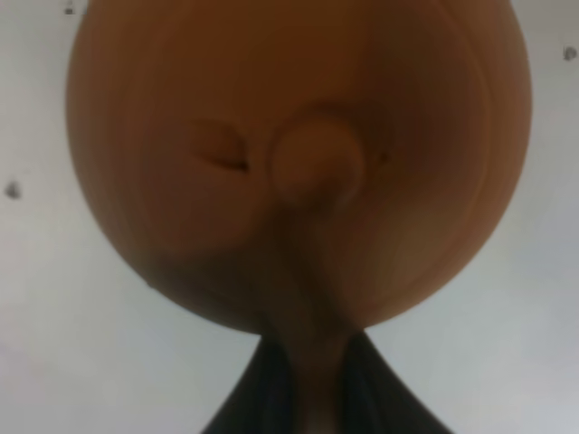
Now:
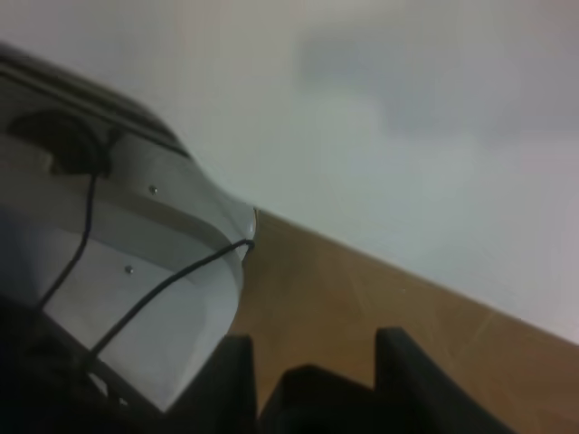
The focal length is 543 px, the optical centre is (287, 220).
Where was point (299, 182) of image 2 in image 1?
out of view
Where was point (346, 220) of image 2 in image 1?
out of view
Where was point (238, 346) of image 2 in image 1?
on the gripper
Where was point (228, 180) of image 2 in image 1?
out of view
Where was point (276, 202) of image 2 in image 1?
out of view
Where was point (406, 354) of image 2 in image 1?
on the gripper
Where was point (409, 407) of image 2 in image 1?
on the gripper
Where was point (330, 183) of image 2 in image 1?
out of view
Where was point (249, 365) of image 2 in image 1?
on the gripper
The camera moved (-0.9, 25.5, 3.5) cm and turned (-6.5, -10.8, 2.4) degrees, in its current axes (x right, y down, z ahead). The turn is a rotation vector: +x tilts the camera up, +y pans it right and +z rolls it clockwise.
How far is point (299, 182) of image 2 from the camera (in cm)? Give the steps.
Same point in image 1: out of view, so can't triangulate
Depth ≈ 27.4 cm
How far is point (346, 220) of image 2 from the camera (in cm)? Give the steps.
Same point in image 1: out of view, so can't triangulate
Depth ≈ 28.0 cm
